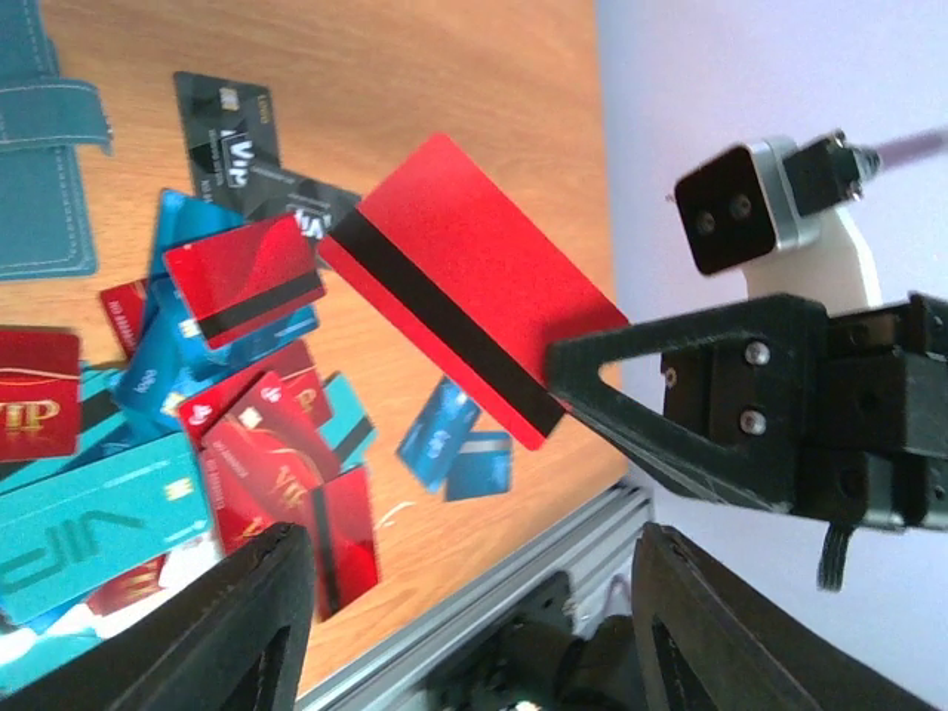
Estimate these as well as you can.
To get to the glossy blue VIP card at (430,448), must the black card at (228,125) move right or left in the picture? right
Which is it in the photo: is the card holder at (51,114) to the left or to the right of the black card at (228,125)? left
Which horizontal direction does the glossy blue VIP card at (430,448) take toward the red VIP card at (242,277) in this image, right or left? left
Imagine the robot picked up the glossy blue VIP card at (430,448) and placed it at the card holder at (51,114). Would it have moved the object closer to the camera or farther from the camera? closer
is the red VIP card at (242,277) more than 0.1m across
Write 1 for yes and 0 for no. 0
Vertically in the image, from the card holder at (51,114) to the red VIP card at (242,277): up or down? down
